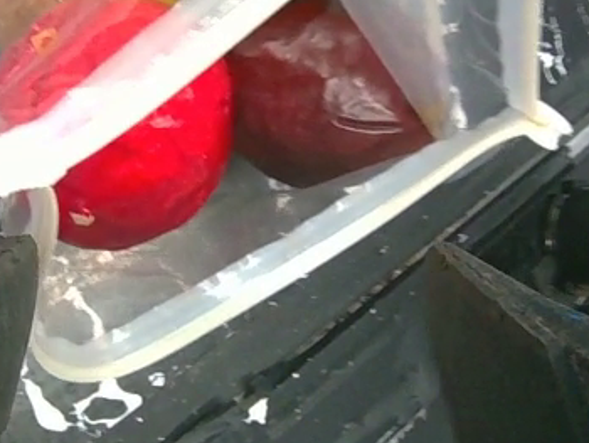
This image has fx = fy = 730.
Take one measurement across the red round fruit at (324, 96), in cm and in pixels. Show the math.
Physical size ≈ 5.8 cm
Edge pixels: (243, 154), (378, 59)
Apparent size = √((378 - 243)² + (154 - 59)²) = 165 px
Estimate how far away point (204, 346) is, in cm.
32.2
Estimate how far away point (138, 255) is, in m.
0.308
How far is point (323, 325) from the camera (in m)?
0.357
